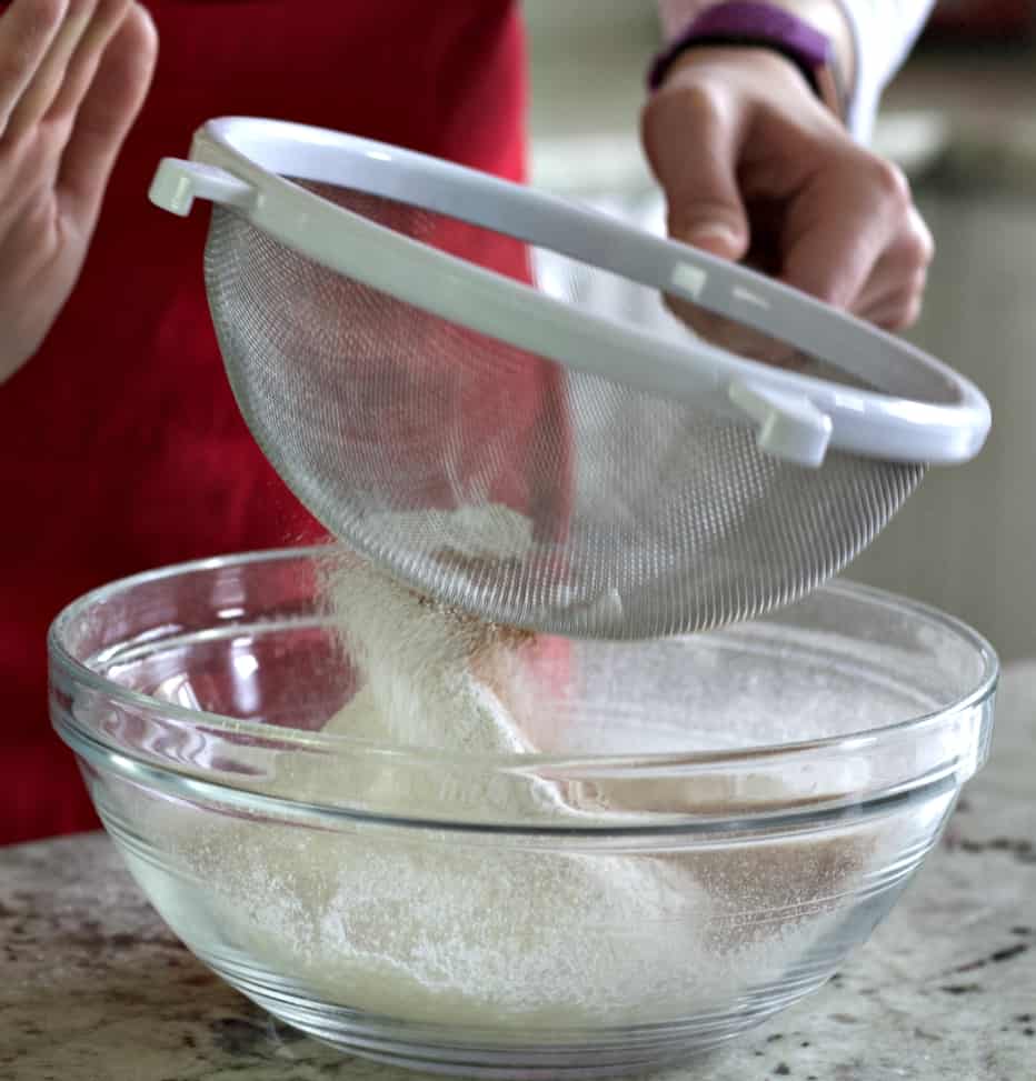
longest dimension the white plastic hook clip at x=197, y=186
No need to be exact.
1 inch
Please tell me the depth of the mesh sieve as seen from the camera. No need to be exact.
29 inches
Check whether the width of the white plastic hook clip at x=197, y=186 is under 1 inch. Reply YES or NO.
YES
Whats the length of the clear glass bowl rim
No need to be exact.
8 inches
